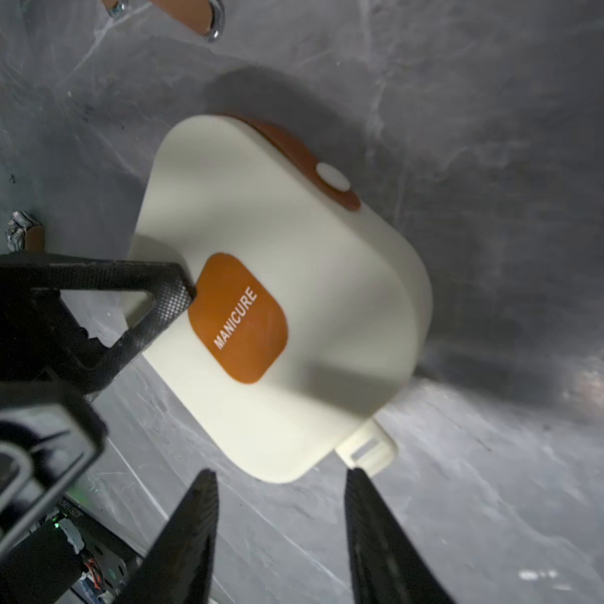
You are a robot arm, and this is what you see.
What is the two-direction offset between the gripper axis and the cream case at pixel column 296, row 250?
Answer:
Go 9 millimeters right and 54 millimeters up.
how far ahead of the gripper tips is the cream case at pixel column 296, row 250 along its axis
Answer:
35 millimeters or so.
